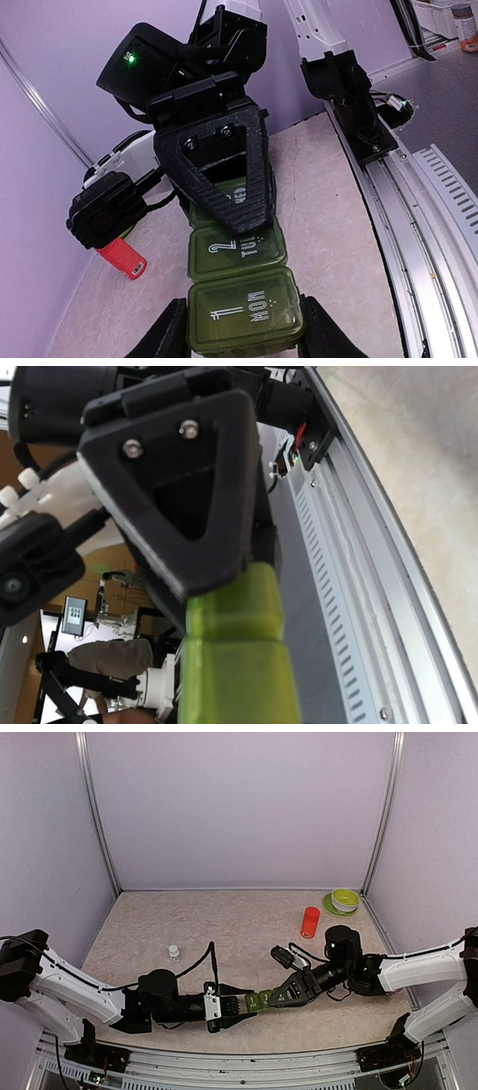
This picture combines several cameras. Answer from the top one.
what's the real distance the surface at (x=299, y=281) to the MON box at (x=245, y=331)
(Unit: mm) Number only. 229
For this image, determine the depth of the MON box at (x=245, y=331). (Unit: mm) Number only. 76
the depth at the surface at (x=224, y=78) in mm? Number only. 156
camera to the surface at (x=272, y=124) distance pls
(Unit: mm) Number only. 677
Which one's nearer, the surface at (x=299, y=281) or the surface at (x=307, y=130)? surface at (x=299, y=281)
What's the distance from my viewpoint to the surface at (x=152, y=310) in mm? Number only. 374
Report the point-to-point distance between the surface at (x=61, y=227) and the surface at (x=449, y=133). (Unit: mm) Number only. 918
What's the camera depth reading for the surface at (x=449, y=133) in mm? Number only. 294
